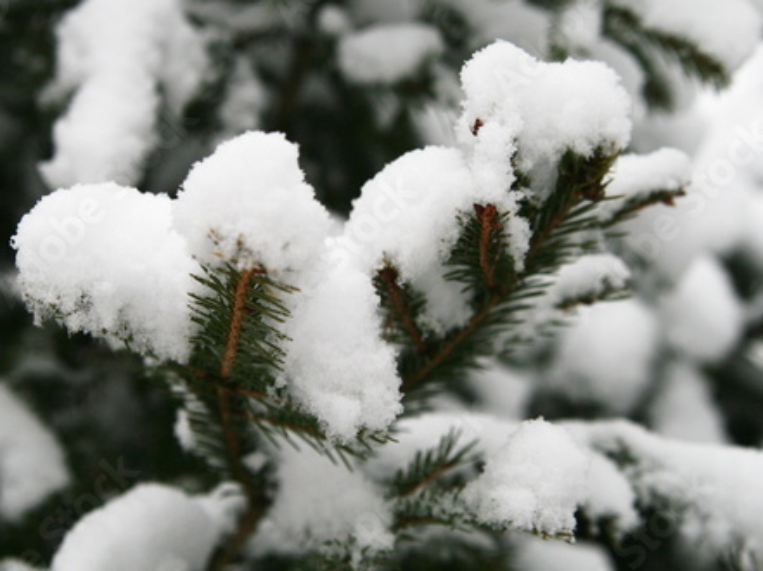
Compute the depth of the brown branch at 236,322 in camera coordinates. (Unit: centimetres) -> Approx. 24.6 cm
